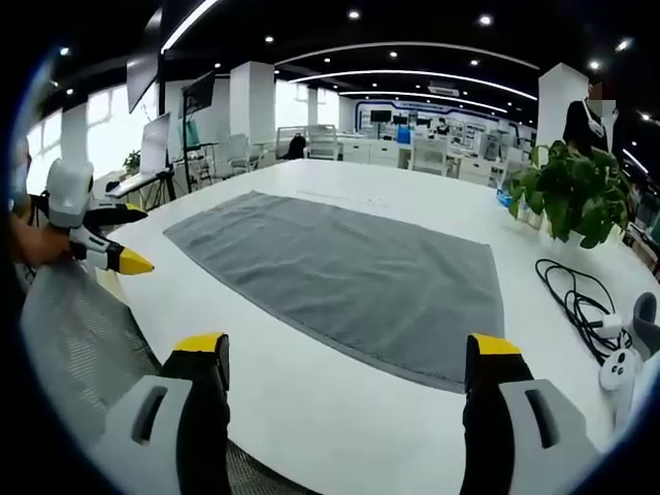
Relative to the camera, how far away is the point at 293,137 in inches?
115.52

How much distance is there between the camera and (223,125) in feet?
13.525

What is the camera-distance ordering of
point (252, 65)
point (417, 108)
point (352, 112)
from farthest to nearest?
point (352, 112)
point (417, 108)
point (252, 65)

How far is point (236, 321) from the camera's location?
0.770 feet

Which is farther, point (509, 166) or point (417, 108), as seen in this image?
point (417, 108)

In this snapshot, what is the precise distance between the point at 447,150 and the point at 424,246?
2.737 m

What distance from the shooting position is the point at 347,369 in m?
0.188

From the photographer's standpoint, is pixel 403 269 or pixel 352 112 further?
pixel 352 112

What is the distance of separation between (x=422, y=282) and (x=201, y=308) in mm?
323

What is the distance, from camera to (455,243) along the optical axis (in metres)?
0.407

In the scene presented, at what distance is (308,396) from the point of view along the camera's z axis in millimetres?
160

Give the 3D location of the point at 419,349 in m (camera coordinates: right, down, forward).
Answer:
(0.087, 0.120, 0.205)

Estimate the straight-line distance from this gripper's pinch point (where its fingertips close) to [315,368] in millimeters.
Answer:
102

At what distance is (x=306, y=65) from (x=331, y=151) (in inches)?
144.77

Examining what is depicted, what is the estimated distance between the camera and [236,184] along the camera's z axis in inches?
32.25

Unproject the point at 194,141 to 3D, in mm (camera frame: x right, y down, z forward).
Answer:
(-1339, -903, 1513)

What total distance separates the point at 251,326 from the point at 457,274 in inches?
12.47

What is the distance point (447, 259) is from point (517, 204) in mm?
354

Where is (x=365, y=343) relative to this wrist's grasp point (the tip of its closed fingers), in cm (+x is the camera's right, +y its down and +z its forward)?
(1.7, 5.8, 8.8)

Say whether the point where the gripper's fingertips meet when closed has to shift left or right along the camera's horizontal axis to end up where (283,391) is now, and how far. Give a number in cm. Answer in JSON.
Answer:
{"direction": "left", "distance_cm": 6.5}

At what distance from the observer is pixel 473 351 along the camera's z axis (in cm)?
7.8

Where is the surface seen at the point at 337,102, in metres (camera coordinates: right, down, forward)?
(-0.073, -4.712, 6.376)

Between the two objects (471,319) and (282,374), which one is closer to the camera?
(282,374)

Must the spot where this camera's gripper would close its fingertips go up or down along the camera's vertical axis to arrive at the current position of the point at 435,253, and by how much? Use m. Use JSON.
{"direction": "up", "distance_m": 0.031}

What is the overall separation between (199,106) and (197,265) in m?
1.986

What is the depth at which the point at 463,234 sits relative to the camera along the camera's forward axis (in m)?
0.444

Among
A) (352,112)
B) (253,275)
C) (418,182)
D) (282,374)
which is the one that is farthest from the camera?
(352,112)
